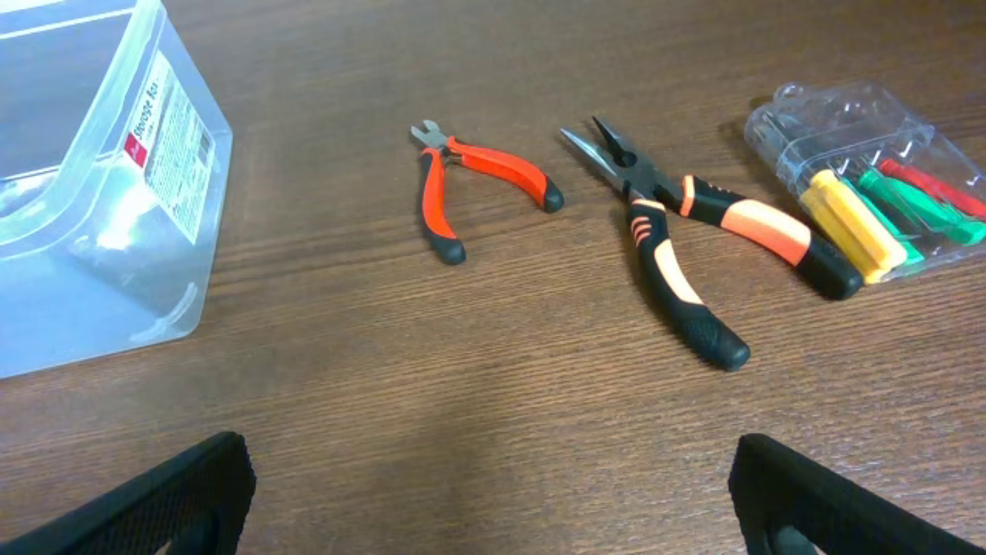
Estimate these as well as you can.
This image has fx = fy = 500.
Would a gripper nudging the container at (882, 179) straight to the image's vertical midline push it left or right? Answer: left
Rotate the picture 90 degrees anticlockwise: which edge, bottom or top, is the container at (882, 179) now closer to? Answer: top
